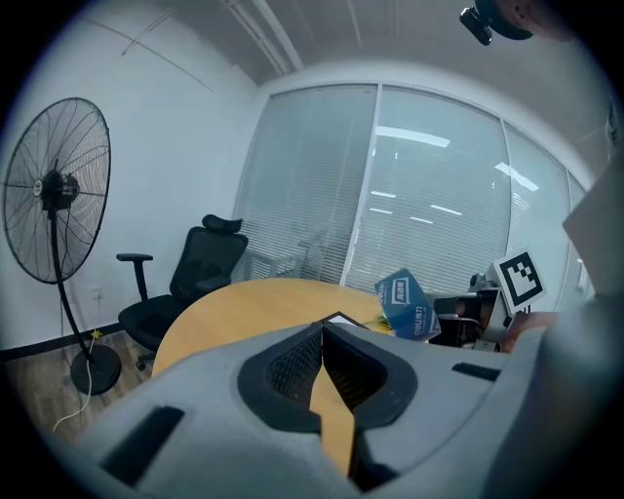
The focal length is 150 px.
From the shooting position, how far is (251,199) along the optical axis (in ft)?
3.764

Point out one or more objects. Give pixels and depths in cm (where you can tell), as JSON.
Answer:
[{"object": "chair", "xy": [191, 279], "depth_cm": 83.3}, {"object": "counter", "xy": [254, 302], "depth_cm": 49.8}, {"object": "fan", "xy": [57, 189]}]

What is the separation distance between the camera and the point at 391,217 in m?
0.813

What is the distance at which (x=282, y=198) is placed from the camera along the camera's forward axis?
1.052m

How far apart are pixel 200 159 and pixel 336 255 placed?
4.275 ft

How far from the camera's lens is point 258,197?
3.672 ft

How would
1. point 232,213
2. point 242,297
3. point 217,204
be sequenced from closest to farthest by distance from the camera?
point 242,297, point 217,204, point 232,213

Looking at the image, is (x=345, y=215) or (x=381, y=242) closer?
(x=381, y=242)

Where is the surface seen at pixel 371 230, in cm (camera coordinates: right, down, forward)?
(34.9, -11.9, 85.5)

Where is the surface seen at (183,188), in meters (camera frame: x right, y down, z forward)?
(-1.005, -0.475, 0.865)

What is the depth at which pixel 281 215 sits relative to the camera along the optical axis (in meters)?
1.061

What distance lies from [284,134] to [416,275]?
1.436 meters

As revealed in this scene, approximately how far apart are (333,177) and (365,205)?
283 millimetres

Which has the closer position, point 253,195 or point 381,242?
point 381,242

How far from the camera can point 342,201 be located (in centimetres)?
91.5

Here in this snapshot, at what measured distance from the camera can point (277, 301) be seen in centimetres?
54.7

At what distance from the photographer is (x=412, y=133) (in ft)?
2.360

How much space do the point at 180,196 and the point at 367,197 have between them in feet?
4.428
